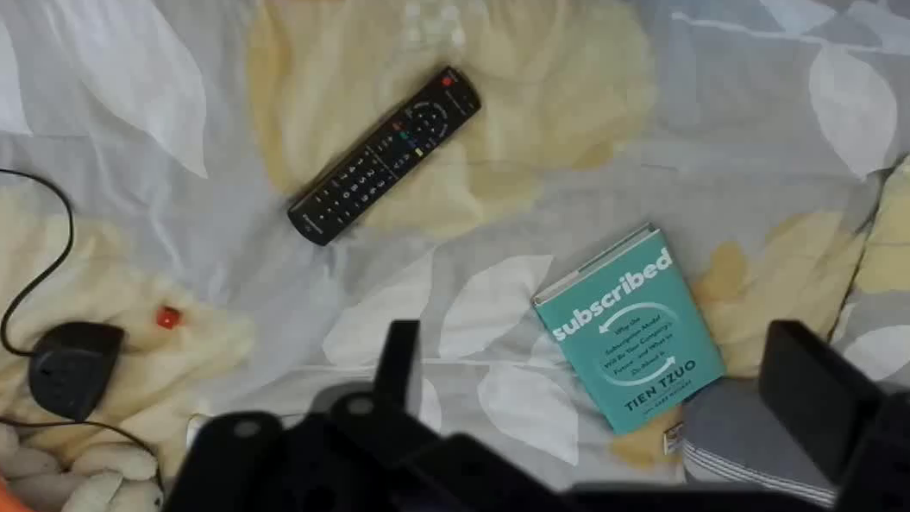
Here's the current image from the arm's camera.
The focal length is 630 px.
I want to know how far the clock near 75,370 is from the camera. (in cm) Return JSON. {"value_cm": 59.9}
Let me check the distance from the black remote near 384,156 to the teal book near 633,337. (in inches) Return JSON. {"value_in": 14.6}
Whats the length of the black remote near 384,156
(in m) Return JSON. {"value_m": 0.215}
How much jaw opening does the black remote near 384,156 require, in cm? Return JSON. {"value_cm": 5.3}
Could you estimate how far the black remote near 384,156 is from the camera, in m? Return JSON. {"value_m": 0.596}
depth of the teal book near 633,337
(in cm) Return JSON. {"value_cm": 75.9}
